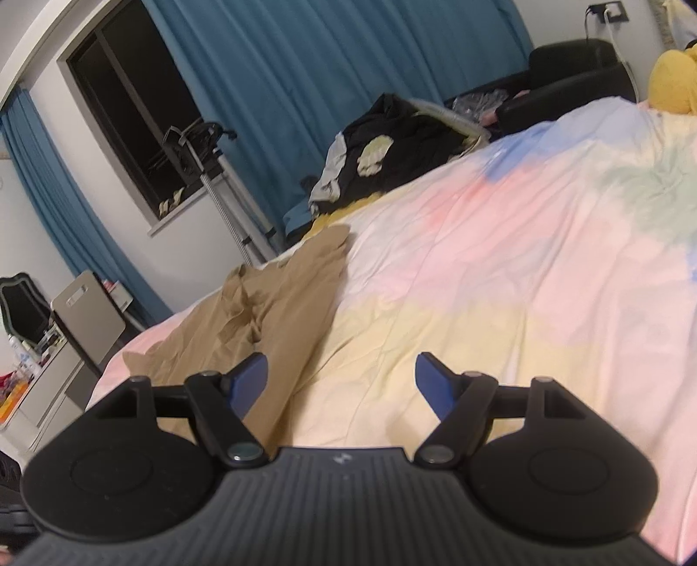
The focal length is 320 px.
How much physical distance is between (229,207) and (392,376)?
52.26 inches

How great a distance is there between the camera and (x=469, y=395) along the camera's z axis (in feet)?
0.269

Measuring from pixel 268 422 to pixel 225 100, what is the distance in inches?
59.32

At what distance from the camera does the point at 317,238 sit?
546 millimetres

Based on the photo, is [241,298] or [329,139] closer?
[241,298]

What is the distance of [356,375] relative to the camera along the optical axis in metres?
0.313

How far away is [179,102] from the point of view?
1.421 m

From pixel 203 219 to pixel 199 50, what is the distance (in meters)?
0.931

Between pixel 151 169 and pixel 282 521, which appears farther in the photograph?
pixel 151 169

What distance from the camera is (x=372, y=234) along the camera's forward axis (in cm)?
52.8

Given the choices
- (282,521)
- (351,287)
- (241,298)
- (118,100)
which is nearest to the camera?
(282,521)

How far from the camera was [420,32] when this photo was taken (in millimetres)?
1176

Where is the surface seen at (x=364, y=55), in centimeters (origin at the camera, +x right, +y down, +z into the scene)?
(10.9, -106.0, 125.4)

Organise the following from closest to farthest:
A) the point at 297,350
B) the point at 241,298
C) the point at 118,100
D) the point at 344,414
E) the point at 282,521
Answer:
the point at 282,521
the point at 344,414
the point at 297,350
the point at 241,298
the point at 118,100

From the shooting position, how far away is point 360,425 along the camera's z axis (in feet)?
0.832

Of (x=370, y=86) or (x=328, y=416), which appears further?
(x=370, y=86)

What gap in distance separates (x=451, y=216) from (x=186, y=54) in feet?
5.001

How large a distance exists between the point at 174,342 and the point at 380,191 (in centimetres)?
85.2

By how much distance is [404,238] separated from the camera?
0.467m

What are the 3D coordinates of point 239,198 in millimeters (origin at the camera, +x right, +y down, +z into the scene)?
(-416, -341, 1253)

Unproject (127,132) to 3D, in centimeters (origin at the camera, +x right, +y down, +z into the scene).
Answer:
(-129.0, -90.1, 148.8)

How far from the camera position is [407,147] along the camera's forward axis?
3.407 feet

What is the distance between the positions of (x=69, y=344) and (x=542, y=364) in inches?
69.54
